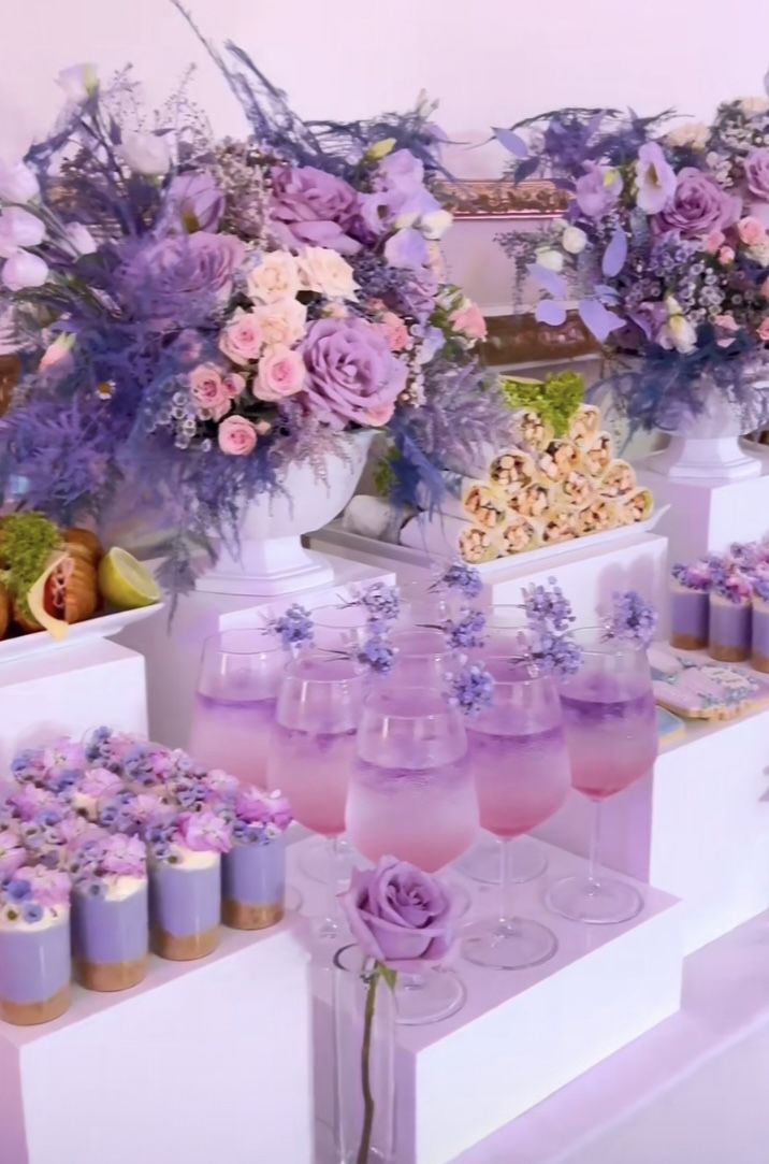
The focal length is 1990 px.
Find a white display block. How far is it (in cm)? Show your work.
Position in the image: (567, 565)
Edge pixels: (312, 542), (665, 576)
Span in pixels = √((665 - 312)² + (576 - 542)²) = 355 px
True span ≈ 33.5 cm
Distance = focal length × true span / span in pixels = 1990 × 33.5 / 355 = 187.8 cm
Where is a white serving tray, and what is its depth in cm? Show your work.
Position in the image: (497, 564)
Edge pixels: (330, 544), (654, 527)
Span in pixels = √((654 - 330)² + (544 - 527)²) = 324 px
True span ≈ 30.6 cm
Distance = focal length × true span / span in pixels = 1990 × 30.6 / 324 = 187.9 cm
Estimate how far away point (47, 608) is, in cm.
155.1
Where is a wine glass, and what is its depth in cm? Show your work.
Position in the image: (415, 809)
Edge pixels: (405, 688), (431, 1021)
Span in pixels = √((431 - 405)² + (1021 - 688)²) = 334 px
True span ≈ 22.9 cm
Distance = focal length × true span / span in pixels = 1990 × 22.9 / 334 = 136.4 cm
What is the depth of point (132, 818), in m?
1.31
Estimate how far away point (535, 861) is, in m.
1.61
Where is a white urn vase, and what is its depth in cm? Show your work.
Position in the image: (288, 527)
Edge pixels: (234, 591), (372, 433)
Span in pixels = √((372 - 234)² + (591 - 433)²) = 210 px
True span ≈ 17.6 cm
Distance = focal length × true span / span in pixels = 1990 × 17.6 / 210 = 166.8 cm
